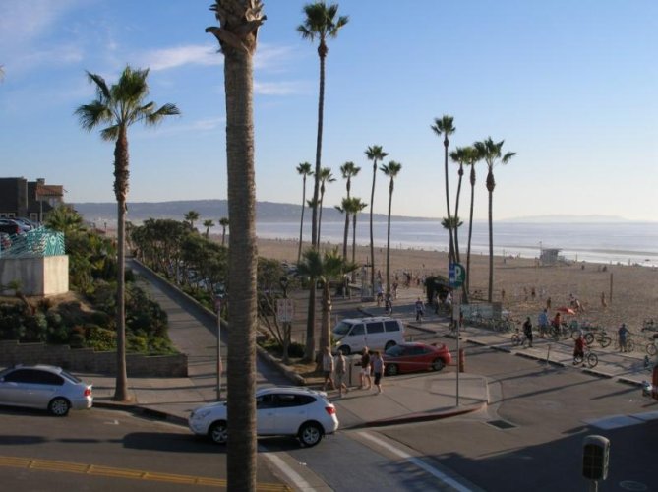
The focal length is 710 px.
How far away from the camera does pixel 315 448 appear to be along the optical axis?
51.4 feet

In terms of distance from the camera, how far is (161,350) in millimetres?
24891

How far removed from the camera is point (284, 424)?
51.2ft

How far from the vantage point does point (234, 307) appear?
7820 mm

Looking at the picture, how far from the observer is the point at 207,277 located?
44375 mm

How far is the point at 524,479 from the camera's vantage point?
13469 millimetres

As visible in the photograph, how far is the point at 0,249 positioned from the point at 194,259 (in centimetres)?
1711

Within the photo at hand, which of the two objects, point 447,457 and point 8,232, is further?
point 8,232

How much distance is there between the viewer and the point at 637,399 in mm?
21094

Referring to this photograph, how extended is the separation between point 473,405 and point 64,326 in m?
13.6

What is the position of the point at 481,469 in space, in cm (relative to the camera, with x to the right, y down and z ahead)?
(302, 444, 1411)

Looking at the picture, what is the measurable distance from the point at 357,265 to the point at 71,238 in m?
16.7

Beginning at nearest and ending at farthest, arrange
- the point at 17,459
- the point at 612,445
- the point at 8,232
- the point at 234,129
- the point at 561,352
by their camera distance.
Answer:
the point at 234,129 → the point at 17,459 → the point at 612,445 → the point at 561,352 → the point at 8,232

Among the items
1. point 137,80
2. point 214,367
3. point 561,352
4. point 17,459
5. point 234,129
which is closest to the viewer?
point 234,129

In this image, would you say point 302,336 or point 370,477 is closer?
point 370,477

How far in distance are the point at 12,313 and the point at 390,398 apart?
12.7 m

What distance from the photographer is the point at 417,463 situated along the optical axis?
14.5m

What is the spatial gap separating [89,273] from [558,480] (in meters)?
23.7

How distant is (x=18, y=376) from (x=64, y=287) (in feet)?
36.3

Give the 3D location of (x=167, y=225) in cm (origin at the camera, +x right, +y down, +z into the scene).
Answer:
(-1242, -155, 5478)

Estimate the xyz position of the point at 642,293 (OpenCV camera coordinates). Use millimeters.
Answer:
(26217, 3986, 59469)

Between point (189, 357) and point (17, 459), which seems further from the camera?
point (189, 357)

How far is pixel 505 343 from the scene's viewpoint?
32.5 meters
